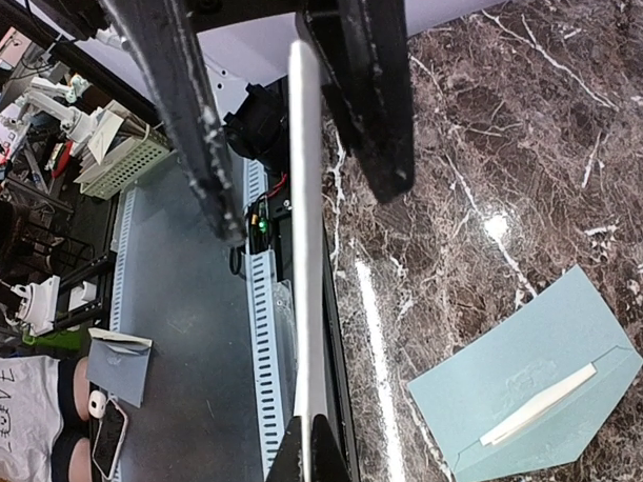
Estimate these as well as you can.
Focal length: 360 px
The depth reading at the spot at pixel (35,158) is 260 cm.
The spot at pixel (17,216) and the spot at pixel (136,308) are 220 cm apart.
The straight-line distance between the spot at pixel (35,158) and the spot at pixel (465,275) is 371 cm.
